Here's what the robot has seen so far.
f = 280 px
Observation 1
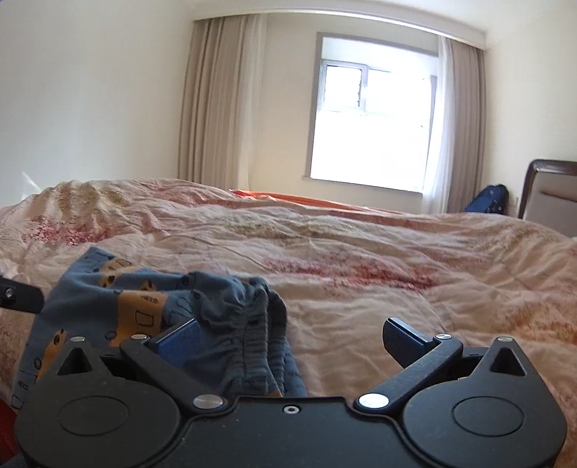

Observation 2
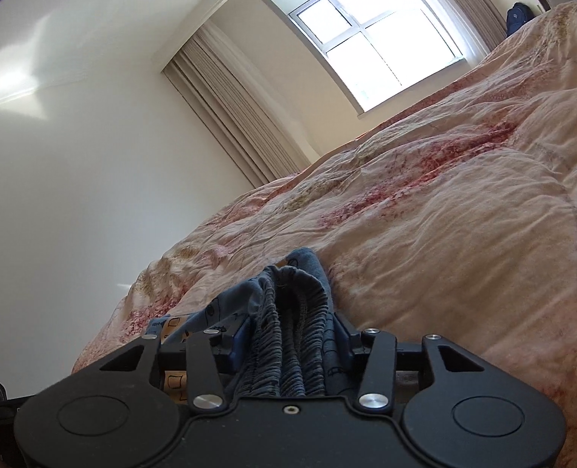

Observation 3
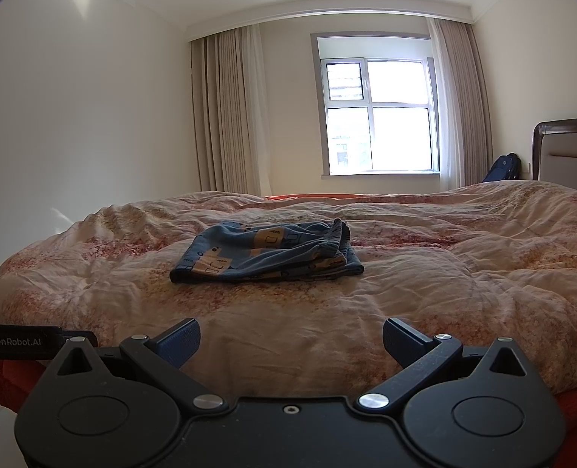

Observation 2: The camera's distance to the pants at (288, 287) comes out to 0.15 metres.
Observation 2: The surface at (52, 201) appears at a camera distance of 1.27 metres.
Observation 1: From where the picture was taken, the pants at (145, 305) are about 0.18 metres away.
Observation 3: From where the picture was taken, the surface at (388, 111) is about 3.22 metres away.
